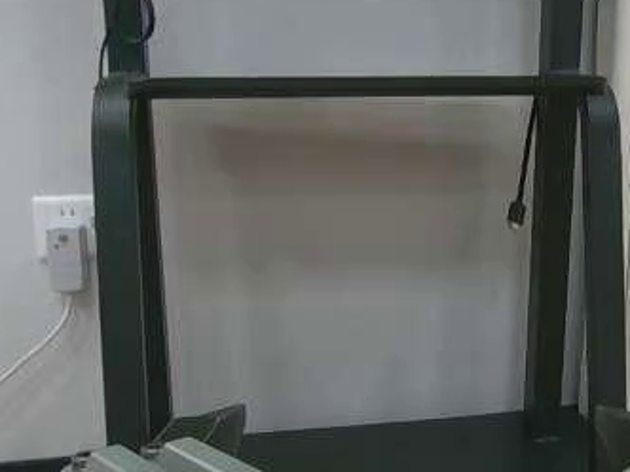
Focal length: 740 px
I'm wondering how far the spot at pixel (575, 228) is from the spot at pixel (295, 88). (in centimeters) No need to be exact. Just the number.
52

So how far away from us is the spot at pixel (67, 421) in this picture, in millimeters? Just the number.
1060

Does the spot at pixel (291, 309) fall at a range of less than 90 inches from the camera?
Yes

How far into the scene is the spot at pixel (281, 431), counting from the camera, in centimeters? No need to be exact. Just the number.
107

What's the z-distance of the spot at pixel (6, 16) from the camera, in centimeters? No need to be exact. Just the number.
94

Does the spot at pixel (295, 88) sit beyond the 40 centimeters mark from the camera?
Yes

